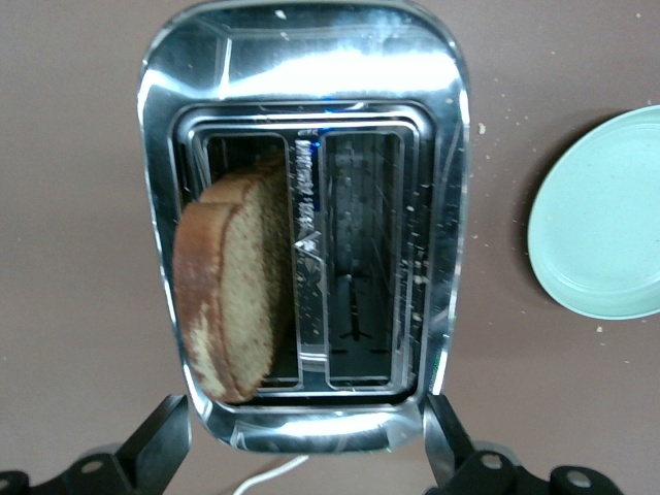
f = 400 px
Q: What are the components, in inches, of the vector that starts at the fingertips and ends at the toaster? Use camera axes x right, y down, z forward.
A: (0.7, -5.2, 0.2)
